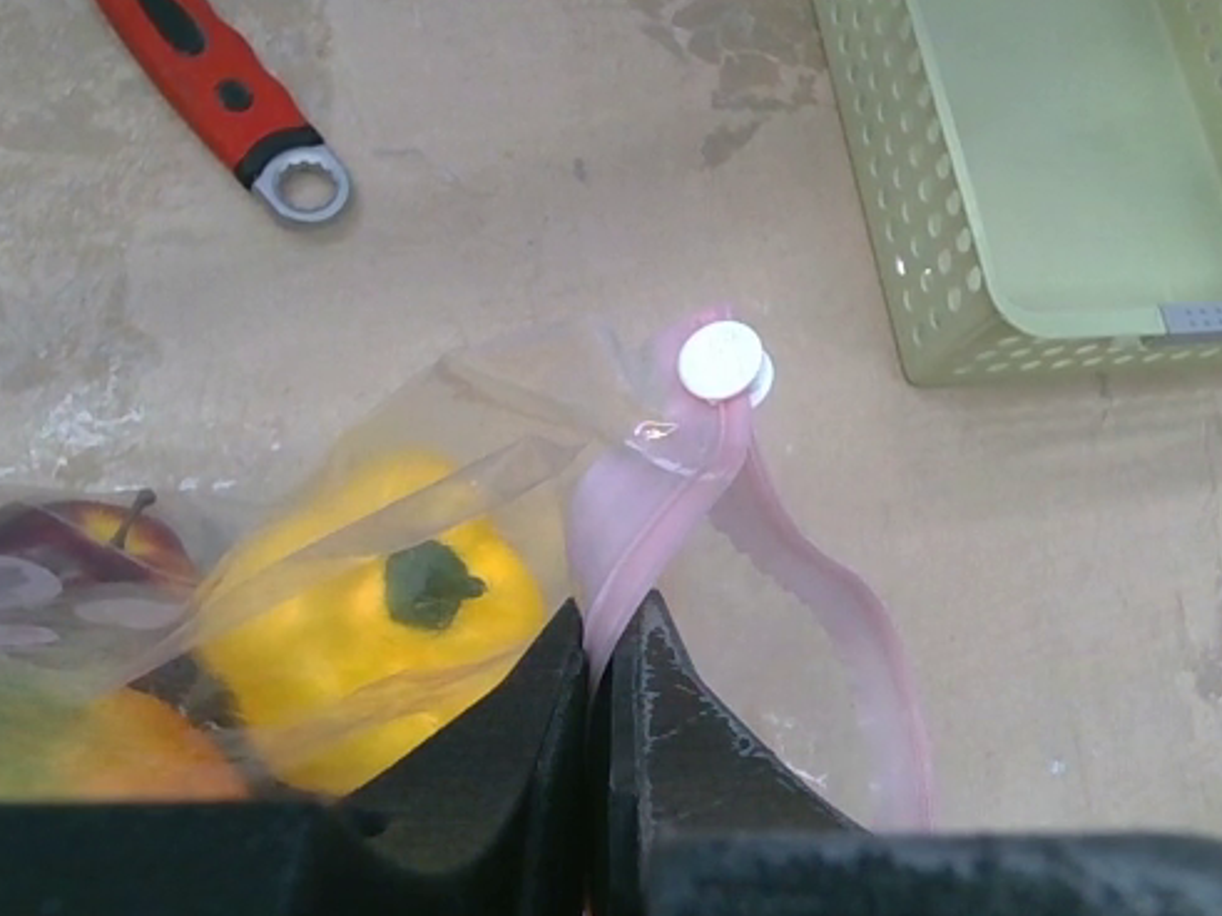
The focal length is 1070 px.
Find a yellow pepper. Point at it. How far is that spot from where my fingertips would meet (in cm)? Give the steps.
Where the fingertips would meet: at (615, 606), depth ≈ 14.8 cm
Yellow pepper: at (352, 658), depth ≈ 22.7 cm
Forward = object depth - fingertip depth = 22.7 - 14.8 = 7.9 cm
Right of the fingertips ≈ -6.0 cm
Down from the fingertips ≈ 2.4 cm
Straight-line distance = √(forward² + right² + down²) = √(7.9² + (-6.0)² + 2.4²) = 10.2 cm
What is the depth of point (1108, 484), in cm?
44.0
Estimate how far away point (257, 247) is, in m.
0.382
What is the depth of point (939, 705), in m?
0.391
